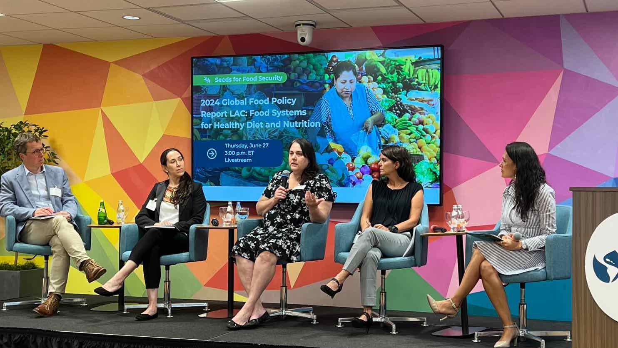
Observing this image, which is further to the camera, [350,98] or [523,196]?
[350,98]

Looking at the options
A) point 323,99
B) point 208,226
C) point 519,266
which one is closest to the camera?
point 519,266

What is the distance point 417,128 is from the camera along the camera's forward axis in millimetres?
5926

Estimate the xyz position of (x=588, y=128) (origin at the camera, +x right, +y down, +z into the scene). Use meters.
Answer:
(2.16, -0.35, 5.57)

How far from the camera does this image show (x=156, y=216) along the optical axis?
5.65 metres

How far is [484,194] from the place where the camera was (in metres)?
5.87

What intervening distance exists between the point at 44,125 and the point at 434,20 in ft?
13.1

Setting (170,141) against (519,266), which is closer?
(519,266)

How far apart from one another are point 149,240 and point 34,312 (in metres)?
1.15

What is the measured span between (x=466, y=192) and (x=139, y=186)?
10.1 ft

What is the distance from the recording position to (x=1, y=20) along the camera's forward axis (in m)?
6.19

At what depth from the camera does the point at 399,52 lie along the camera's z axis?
237 inches

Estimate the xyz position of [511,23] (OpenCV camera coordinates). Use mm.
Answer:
(1627, -1206, 5805)

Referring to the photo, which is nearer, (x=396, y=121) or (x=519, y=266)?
(x=519, y=266)

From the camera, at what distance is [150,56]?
6871mm

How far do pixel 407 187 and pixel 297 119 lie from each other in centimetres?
145

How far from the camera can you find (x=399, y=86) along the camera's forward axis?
600 cm

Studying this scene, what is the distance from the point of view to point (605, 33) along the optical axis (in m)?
5.52

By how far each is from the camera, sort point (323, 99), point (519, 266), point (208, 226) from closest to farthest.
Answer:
1. point (519, 266)
2. point (208, 226)
3. point (323, 99)

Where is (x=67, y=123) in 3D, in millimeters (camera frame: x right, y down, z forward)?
(-2393, -496, 7156)

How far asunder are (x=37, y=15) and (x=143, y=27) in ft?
2.89

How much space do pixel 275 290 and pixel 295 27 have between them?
7.62 ft

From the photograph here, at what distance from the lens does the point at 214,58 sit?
21.5 feet
